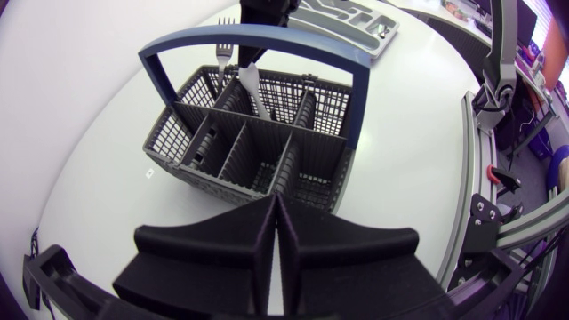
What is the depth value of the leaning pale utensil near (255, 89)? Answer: 24.8 centimeters
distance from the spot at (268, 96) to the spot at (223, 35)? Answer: 15.5 centimeters
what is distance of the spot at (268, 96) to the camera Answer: 27.0 centimeters
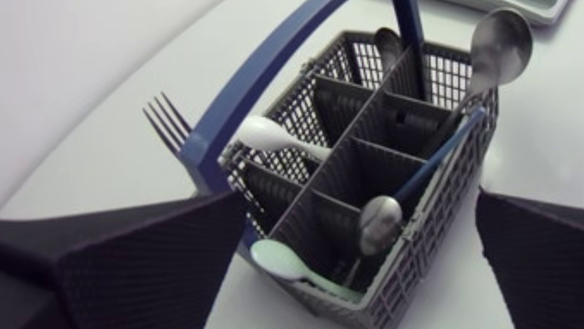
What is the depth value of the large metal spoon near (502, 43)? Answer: 20.8 centimeters
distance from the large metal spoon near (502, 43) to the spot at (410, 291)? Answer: 19.3 centimeters
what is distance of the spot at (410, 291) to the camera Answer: 28.1 centimeters
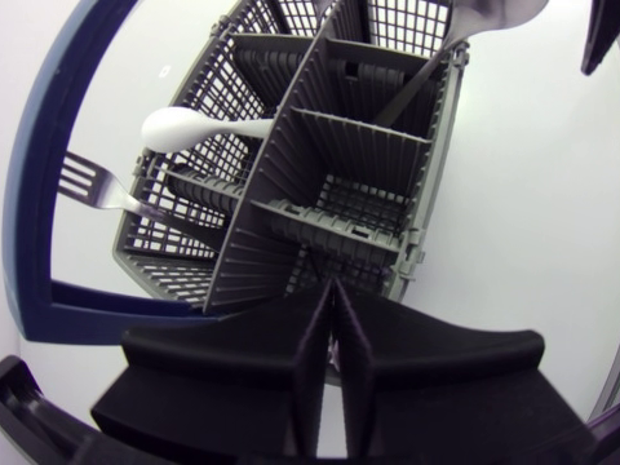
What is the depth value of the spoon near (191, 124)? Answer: 14.8 centimeters
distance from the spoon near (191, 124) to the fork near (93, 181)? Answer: 6.7 centimeters
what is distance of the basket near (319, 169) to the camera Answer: 21.1 centimeters
